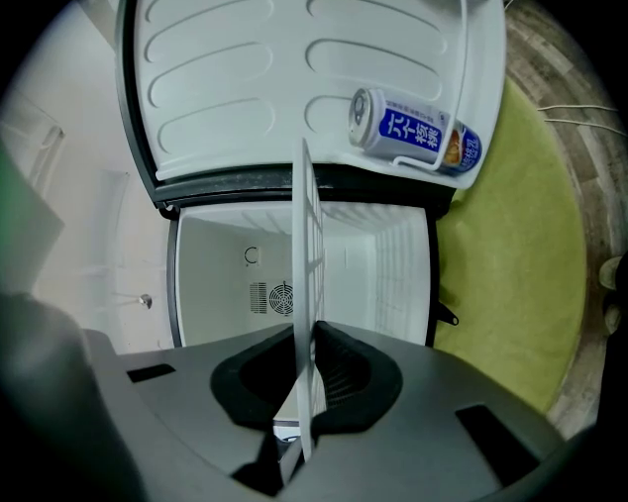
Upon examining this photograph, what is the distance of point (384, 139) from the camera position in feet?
0.285

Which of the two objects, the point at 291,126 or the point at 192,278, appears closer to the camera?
the point at 291,126

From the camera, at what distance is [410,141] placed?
3.37 inches

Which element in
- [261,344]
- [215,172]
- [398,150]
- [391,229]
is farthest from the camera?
[391,229]

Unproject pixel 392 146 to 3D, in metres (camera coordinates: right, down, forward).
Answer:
(0.061, -0.080, 0.093)

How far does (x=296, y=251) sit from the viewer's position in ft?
0.304

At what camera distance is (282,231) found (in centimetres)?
34.7

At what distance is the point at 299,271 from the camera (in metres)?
0.092

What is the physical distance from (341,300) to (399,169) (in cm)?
35.6

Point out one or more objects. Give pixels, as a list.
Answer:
- shelf (309, 334)

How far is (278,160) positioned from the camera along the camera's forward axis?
5.54 inches

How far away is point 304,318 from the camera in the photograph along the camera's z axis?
8.9 centimetres

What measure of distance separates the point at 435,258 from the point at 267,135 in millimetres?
301

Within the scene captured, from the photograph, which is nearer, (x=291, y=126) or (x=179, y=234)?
(x=291, y=126)

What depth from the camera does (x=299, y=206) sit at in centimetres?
9.4

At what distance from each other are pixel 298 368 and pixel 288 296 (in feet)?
1.039

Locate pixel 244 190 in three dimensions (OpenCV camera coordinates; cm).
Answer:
(-8.4, -7.3, 16.2)

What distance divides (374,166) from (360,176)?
0.149 ft
